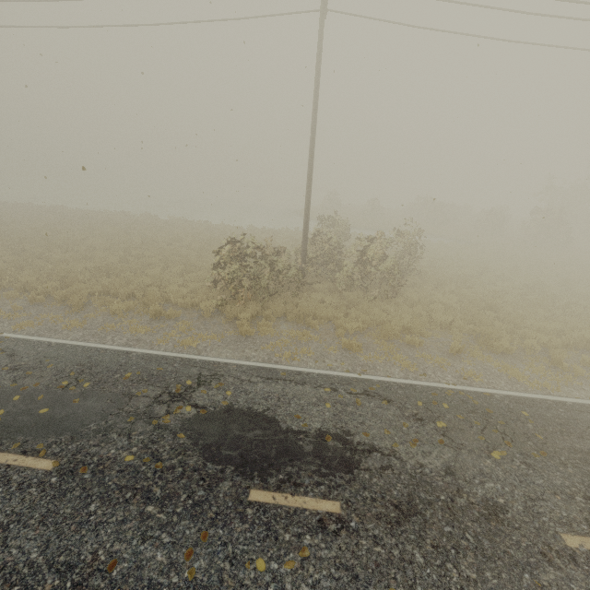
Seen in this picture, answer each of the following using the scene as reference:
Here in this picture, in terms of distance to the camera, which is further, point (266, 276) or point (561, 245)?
point (561, 245)

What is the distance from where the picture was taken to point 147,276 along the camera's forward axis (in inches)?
554

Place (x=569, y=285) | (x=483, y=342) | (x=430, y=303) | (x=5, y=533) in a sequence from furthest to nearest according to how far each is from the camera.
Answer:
(x=569, y=285) → (x=430, y=303) → (x=483, y=342) → (x=5, y=533)

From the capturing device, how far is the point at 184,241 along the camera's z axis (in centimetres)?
2028

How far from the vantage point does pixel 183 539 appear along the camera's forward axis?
4297 mm

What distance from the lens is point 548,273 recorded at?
728 inches

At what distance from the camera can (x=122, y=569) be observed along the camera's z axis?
3953 mm

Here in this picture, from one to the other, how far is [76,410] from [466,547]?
761 centimetres

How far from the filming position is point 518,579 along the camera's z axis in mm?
4113

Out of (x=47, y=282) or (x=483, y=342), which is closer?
(x=483, y=342)

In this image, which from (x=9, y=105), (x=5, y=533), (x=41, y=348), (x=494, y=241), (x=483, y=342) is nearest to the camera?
(x=5, y=533)

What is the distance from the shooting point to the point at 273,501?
15.9 ft

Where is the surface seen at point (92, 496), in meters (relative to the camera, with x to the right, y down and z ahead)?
(-3.26, 3.25, 4.75)

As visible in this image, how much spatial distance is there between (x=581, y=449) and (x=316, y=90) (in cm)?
1440

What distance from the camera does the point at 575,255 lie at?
23.4 m

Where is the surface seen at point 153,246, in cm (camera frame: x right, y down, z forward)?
(-881, -301, 1836)

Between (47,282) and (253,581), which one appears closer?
(253,581)

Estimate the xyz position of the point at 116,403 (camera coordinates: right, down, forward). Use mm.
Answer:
(-3978, 2415, 6578)

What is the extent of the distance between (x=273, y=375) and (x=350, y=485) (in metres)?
3.34

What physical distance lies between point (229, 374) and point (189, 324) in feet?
10.9

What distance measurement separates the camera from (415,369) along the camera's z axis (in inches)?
344

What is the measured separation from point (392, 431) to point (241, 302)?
6903mm
